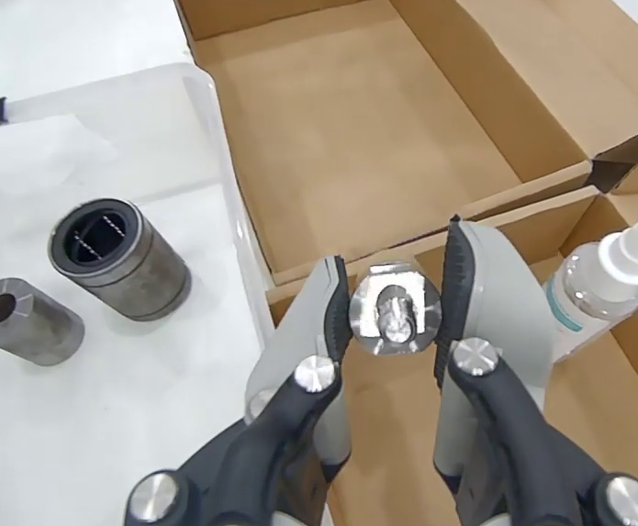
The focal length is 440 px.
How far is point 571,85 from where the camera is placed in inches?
12.41

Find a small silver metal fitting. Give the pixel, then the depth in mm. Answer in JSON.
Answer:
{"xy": [390, 324], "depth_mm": 110}

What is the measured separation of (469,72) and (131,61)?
0.315 meters

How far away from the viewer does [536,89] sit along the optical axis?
0.286 meters

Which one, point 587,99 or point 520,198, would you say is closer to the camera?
point 520,198

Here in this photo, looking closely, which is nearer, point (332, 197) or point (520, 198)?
point (520, 198)

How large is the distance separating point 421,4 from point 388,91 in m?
0.095

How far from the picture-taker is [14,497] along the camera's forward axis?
0.905 feet

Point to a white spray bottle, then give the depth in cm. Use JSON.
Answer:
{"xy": [602, 286], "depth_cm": 17.4}

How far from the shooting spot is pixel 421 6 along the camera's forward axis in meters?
0.395

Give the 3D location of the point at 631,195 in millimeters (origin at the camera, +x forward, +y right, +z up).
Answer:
(244, 195, 43)

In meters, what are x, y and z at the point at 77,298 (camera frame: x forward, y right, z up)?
(0.331, -0.163, -0.025)

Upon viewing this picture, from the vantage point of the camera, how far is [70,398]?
0.299 metres

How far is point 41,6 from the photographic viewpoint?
0.504m

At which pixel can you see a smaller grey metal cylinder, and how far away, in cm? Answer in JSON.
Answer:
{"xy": [26, 320], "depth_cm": 27.1}

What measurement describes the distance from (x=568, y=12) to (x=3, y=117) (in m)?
0.537

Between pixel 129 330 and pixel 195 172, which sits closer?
pixel 129 330

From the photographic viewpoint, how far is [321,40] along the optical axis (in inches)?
16.87

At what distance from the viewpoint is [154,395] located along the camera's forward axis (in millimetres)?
293

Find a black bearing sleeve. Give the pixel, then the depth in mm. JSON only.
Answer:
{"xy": [118, 257], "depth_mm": 256}

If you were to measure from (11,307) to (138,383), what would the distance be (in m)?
0.082
